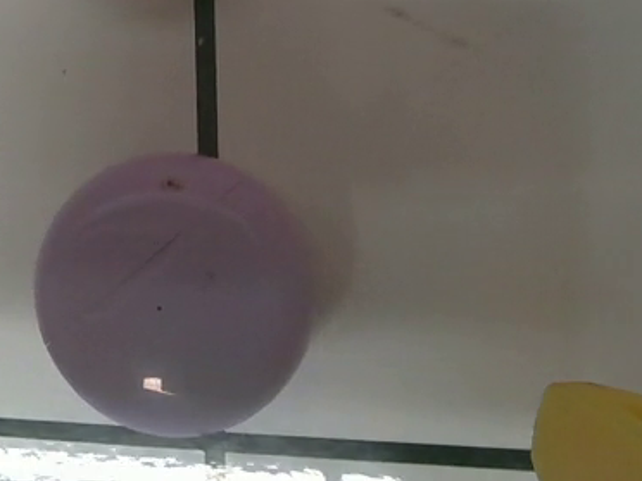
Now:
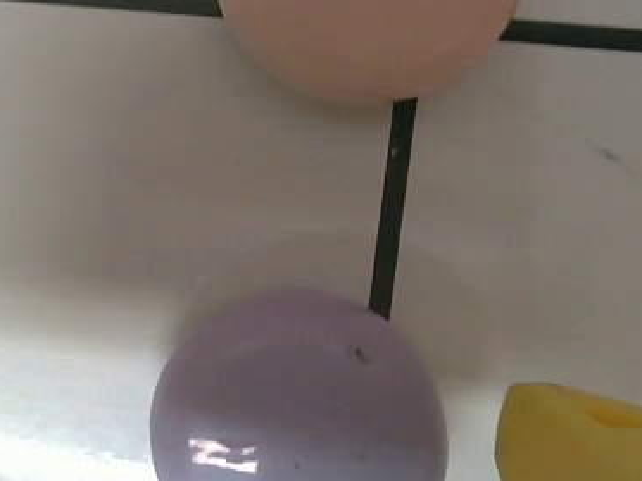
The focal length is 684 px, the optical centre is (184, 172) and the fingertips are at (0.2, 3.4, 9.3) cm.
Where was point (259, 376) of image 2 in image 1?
[107, 237]
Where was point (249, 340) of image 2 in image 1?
[93, 210]
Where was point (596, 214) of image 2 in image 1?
[393, 67]
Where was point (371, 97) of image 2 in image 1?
out of view
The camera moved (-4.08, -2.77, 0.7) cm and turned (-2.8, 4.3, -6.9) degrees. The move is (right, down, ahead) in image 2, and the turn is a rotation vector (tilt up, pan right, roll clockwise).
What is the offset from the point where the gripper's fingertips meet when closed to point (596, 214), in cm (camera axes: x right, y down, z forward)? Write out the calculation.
Same point in image 1: (393, 67)
Lens distortion: small
Corrected for the turn = (393, 67) rotated by (2.8, -4.3, 6.9) degrees = (352, 58)
Disparity in x = 352 − 596 = -244 px
Pixels from centre = 352 − 184 = 168 px
Depth = (focal length × move right − pixels from centre × move ahead) ÷ disparity = (684 × (-4.08) − 168 × 0.7) ÷ (-244) = (-2790.72 − 117.6) ÷ (-244) = -2908.32 ÷ (-244) = 11.9 cm
Right of the camera = (x − centre x) × depth ÷ focal length = (596 − 184) × 11.9 ÷ 684 = 7.2 cm
Down from the camera = (y − centre y) × depth ÷ focal length = (214 − 172) × 11.9 ÷ 684 = 0.7 cm
Offset = (right, down, depth) − fingertips = (7.2, 0.7, 11.9) − (0.2, 3.4, 9.3) = (7.0, -2.7, 2.6) cm
Between the fingers? no
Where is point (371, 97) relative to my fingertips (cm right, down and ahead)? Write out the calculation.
Same point in image 1: out of view, so can't triangulate
Estimated depth ≈ 10.8 cm
Right of the camera = (x − centre x) × depth ÷ focal length = (371 − 184) × 10.8 ÷ 684 = 3.0 cm
Down from the camera = (y − centre y) × depth ÷ focal length = (97 − 172) × 10.8 ÷ 684 = -1.2 cm
Offset = (right, down, depth) − fingertips = (3.0, -1.2, 10.8) − (0.2, 3.4, 9.3) = (2.8, -4.6, 1.5) cm
Between the fingers? no
